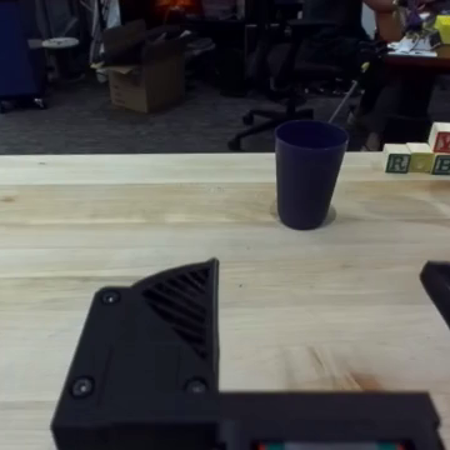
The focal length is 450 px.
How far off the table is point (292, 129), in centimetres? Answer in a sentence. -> Relative to the table, the height of point (292, 129) is 9.5 cm.
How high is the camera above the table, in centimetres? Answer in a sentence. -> The lens's height over the table is 30.3 cm.
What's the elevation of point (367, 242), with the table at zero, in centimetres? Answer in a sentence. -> Relative to the table, the height of point (367, 242) is 0.0 cm.
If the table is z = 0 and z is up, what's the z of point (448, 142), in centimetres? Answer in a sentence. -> Measured up from the table, point (448, 142) is at 4.0 cm.
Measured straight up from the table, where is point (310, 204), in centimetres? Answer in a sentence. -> Measured up from the table, point (310, 204) is at 3.5 cm.
